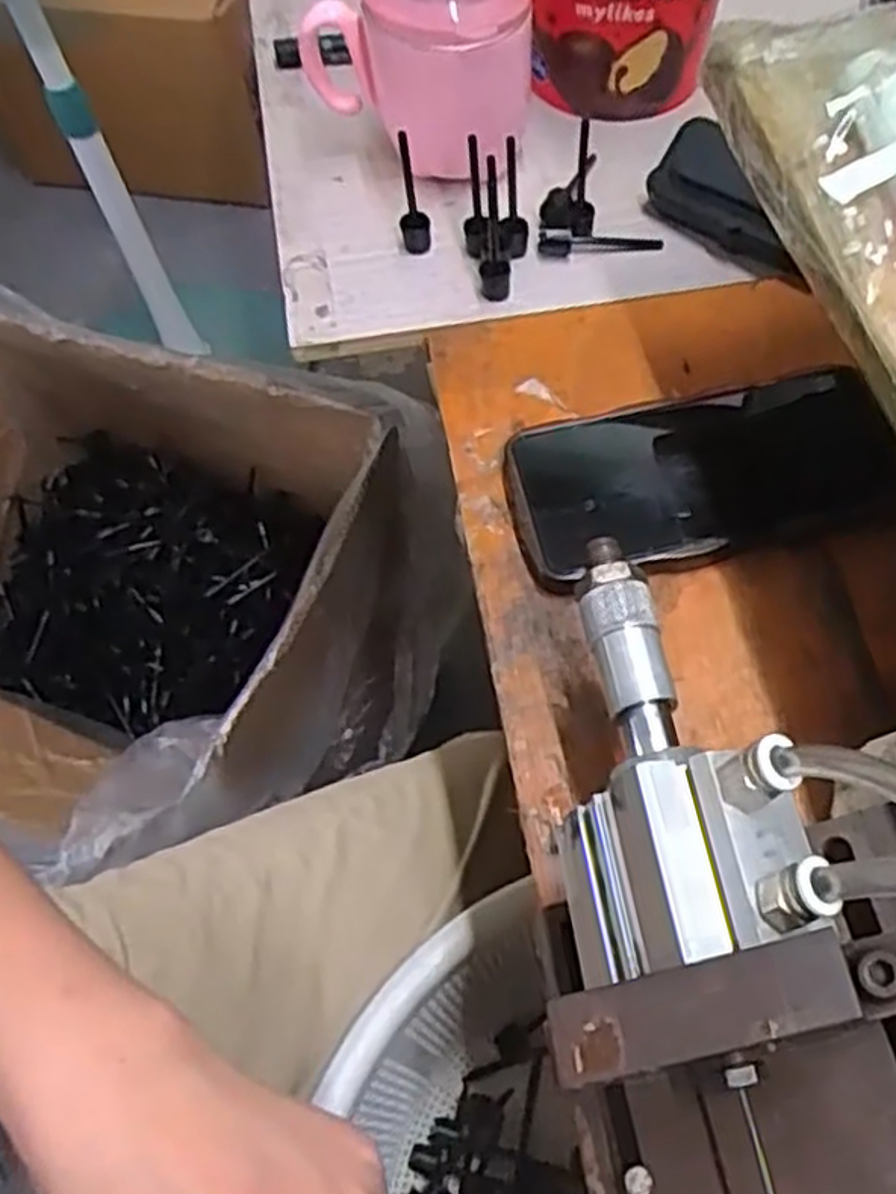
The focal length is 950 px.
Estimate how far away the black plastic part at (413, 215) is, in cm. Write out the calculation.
Edges: (403, 130), (407, 253)
Actual span ≈ 6.0 cm
Span in the image = √((407 − 403)² + (253 − 130)²) = 123 px
Distance from the camera = focal length × actual span ÷ span in the image = 950 × 6.0 ÷ 123 = 46.3 cm
